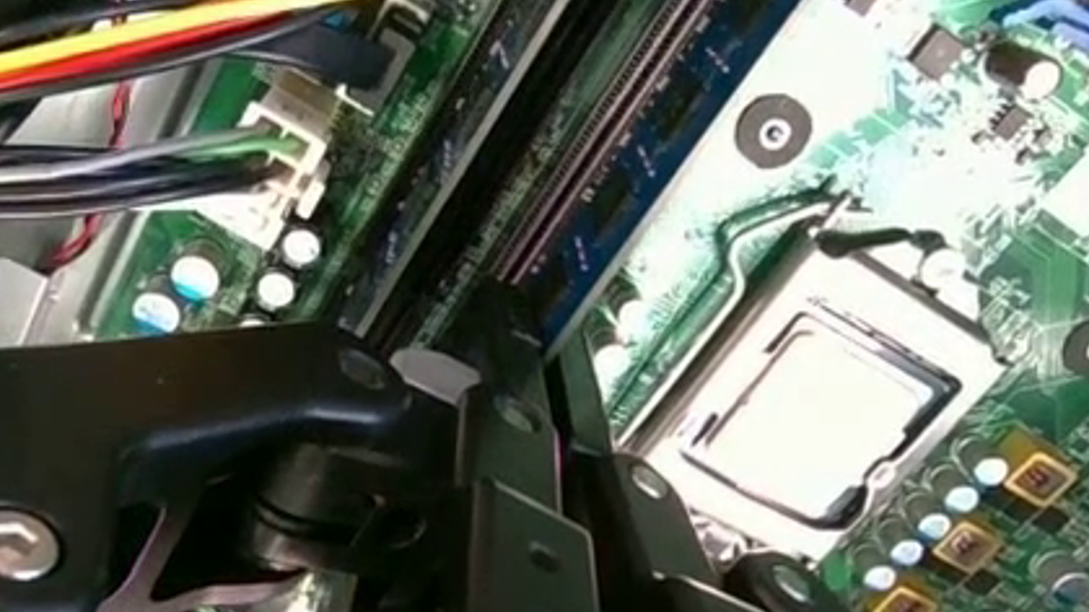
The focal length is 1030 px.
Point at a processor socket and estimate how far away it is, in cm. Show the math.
Location: (841, 372)
Endpoints: (714, 517), (915, 287)
Apparent span = sqrt((915 - 714)**2 + (517 - 287)**2) = 305 px
Physical span ~ 5.4 cm
Distance from the camera = focal length * physical span / apparent span = 1030 * 5.4 / 305 = 18.2 cm
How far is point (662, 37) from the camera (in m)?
0.149
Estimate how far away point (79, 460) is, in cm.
8.3
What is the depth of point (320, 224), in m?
0.161
